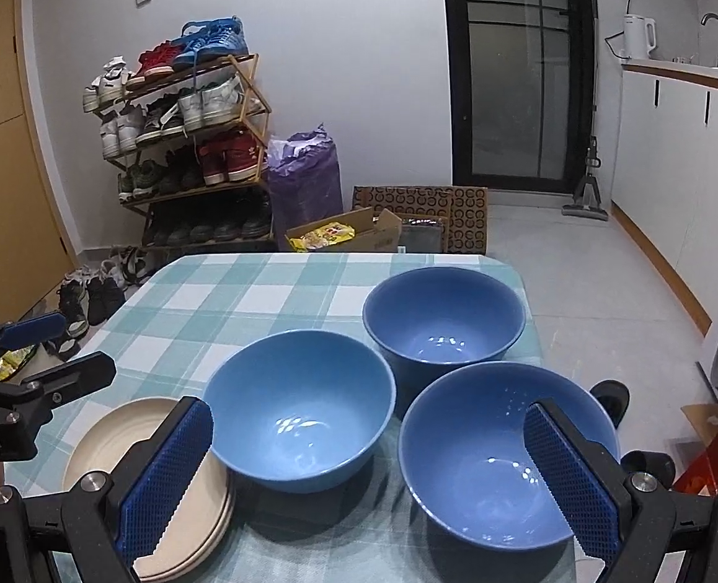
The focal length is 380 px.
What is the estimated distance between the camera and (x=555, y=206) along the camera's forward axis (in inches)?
73.01

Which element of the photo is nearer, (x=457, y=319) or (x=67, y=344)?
(x=457, y=319)

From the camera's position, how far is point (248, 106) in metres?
1.152

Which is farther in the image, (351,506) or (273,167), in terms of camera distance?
(273,167)

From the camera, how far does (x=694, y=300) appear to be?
38.90 inches

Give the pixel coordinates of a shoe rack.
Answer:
(188, 139)

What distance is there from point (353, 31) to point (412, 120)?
1.252 feet

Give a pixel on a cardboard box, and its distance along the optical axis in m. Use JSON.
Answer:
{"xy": [345, 233], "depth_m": 1.105}

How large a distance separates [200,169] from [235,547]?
1263 millimetres

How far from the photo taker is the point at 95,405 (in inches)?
16.09

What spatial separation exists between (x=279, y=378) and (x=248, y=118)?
1.142m

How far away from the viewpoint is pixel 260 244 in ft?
4.597

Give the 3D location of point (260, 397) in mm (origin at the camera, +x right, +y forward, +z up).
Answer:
(-99, 363, -106)

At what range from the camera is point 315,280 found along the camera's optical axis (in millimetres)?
620

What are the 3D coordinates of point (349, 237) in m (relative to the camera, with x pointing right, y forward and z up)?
(-0.027, 1.079, 0.153)

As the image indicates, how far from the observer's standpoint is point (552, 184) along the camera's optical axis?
182.3 cm

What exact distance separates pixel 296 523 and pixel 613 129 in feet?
7.015

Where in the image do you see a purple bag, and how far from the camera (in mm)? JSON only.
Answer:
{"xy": [304, 177], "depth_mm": 1100}

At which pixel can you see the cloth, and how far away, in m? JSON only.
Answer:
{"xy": [201, 301], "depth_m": 0.602}

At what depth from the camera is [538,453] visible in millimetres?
94
